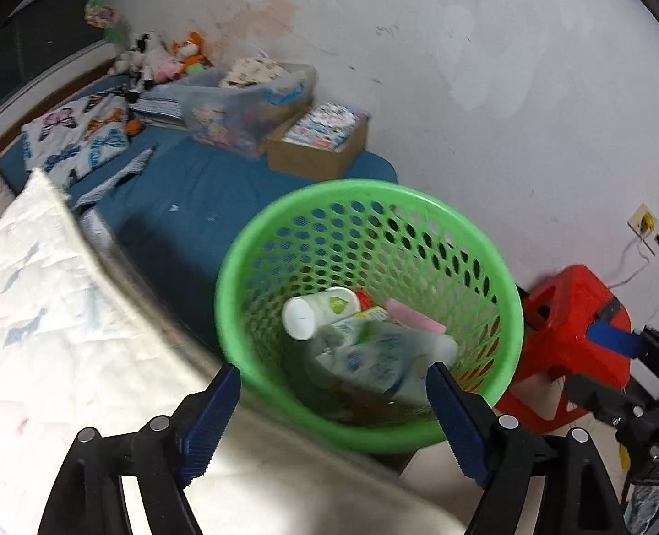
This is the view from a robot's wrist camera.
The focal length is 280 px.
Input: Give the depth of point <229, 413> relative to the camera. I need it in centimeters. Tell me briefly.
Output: Somewhere near 9.2 cm.
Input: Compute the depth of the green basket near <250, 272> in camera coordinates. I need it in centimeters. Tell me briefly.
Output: Maybe 24.8 cm.
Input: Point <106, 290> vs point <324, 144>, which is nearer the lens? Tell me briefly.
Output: Point <106, 290> is the nearer one.
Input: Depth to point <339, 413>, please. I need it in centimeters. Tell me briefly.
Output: 33.1 cm, roughly.
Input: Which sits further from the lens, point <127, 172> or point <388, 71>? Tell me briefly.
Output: That's point <127, 172>.
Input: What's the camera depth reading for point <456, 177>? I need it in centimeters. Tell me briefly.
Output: Somewhere near 76.8 cm.
